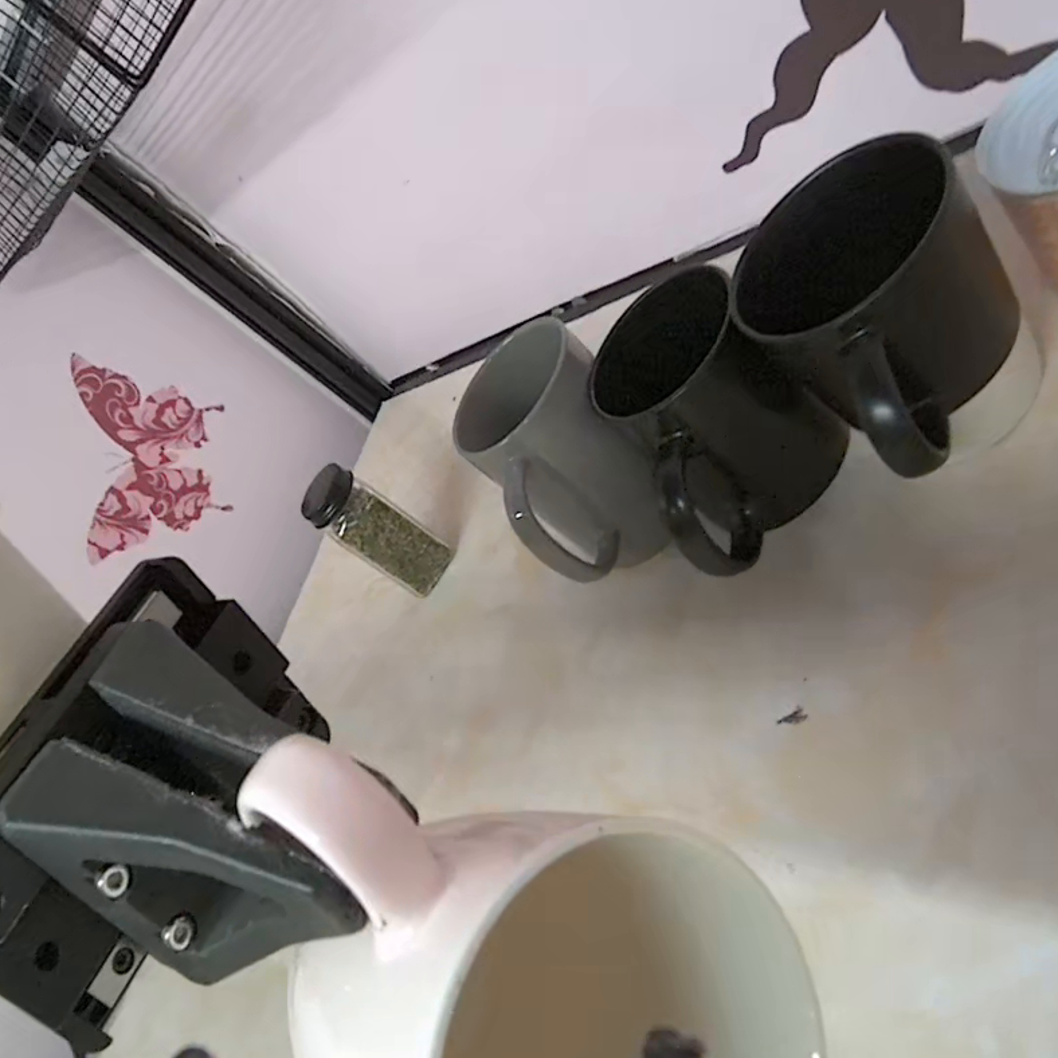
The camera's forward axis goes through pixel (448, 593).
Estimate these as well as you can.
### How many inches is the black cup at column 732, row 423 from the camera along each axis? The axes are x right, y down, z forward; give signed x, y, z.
[5.3, -2.3, 15.5]

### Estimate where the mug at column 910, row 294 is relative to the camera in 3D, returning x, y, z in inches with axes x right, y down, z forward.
[6.7, -3.5, 12.4]

